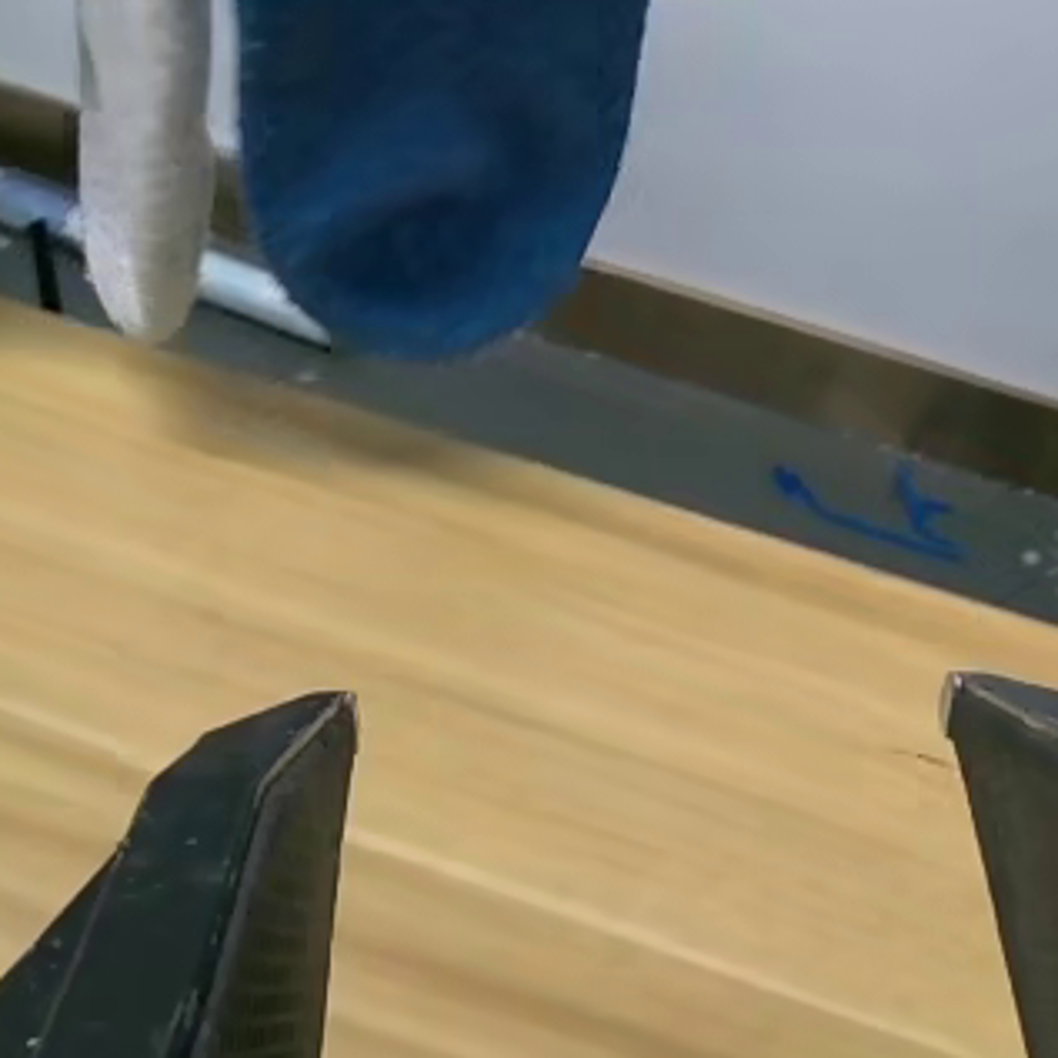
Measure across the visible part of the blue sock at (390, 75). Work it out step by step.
Physical size ~ 7.1 cm
Opposite edges: (241, 75), (632, 75)
Size in pixels = 632 - 241 = 391 px
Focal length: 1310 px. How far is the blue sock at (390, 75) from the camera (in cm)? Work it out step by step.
Distance from the camera = focal length * physical size / size in pixels = 1310 * 7.1 / 391 = 23.8 cm
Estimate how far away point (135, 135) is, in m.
0.258
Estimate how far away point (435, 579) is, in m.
0.262
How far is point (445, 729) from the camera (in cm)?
24.0
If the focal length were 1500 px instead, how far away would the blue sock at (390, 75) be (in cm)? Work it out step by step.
Distance from the camera = focal length * physical size / size in pixels = 1500 * 7.1 / 391 = 27.2 cm
